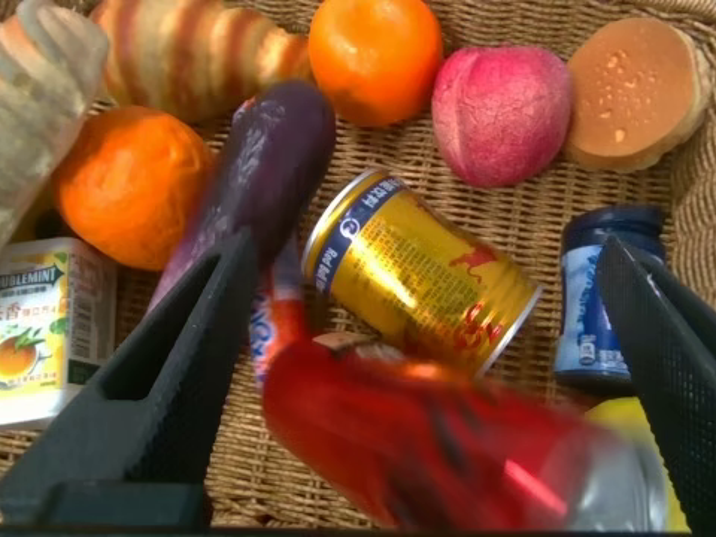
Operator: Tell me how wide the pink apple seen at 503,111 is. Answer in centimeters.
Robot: Probably around 6.6 centimeters.
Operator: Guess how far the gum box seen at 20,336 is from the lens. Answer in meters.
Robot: The gum box seen at 20,336 sits about 0.203 meters away.
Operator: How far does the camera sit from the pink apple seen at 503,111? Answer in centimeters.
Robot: Approximately 22.3 centimeters.
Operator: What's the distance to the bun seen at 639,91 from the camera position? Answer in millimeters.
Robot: Its depth is about 241 millimeters.
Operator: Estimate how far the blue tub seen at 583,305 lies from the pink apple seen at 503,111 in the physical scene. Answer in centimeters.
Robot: 9.6 centimeters
